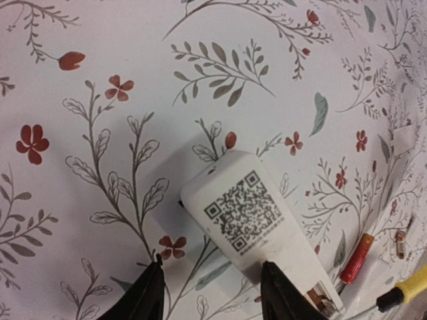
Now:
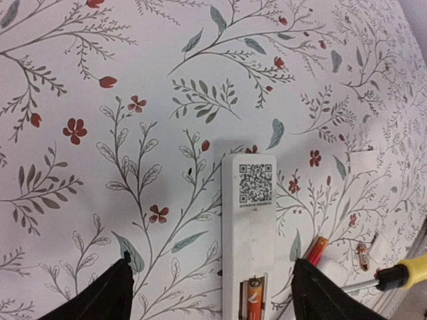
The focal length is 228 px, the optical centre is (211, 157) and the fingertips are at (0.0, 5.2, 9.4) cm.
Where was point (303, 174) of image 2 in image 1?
[350, 162]
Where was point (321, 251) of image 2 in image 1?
[367, 250]
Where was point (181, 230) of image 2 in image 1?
[205, 262]
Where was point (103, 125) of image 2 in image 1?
[72, 129]
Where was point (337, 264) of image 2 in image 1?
[377, 259]
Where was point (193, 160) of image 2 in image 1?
[215, 164]
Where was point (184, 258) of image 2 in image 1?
[212, 293]
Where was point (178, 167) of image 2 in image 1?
[193, 176]
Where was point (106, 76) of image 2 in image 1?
[68, 52]
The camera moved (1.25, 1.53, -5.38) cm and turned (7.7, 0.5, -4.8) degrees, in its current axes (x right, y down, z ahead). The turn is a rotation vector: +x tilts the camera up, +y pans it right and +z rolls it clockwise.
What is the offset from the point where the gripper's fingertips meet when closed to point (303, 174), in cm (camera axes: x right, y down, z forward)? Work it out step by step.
Match in image 1: (350, 162)
Lens distortion: too large to triangulate
Depth by eye ≈ 19.0 cm
Right of the camera ≈ 8.1 cm
Down from the camera ≈ 1.5 cm
From the fingertips = (right, down, depth) - fingertips = (8.1, 1.5, 19.0) - (0.0, 5.2, 9.4) = (8.1, -3.7, 9.6) cm
Between the fingers? no
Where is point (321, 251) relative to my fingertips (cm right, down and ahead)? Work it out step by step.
Match in image 1: (367, 250)
Lens distortion: too large to triangulate
Depth by eye ≈ 18.5 cm
Right of the camera ≈ 10.3 cm
Down from the camera ≈ 8.8 cm
From the fingertips = (right, down, depth) - fingertips = (10.3, 8.8, 18.5) - (0.0, 5.2, 9.4) = (10.3, 3.6, 9.1) cm
Between the fingers? no
